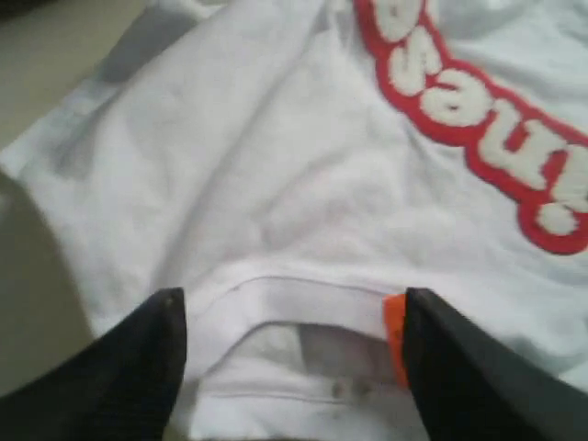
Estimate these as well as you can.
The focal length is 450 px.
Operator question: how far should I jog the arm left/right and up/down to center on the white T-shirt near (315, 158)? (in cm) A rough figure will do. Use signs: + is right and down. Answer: [+1, -1]
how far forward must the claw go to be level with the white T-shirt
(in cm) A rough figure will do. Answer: 13
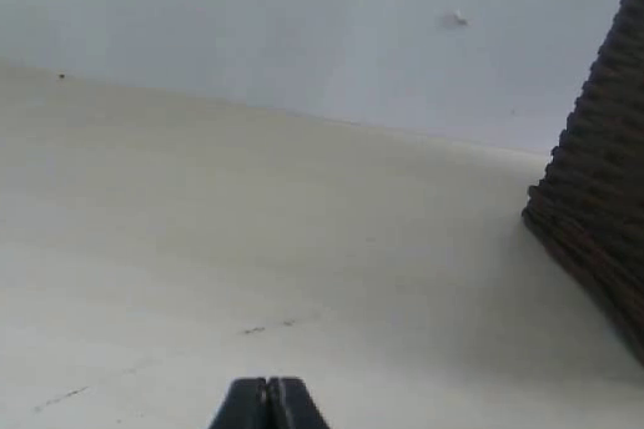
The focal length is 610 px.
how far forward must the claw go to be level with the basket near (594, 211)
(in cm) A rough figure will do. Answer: 35
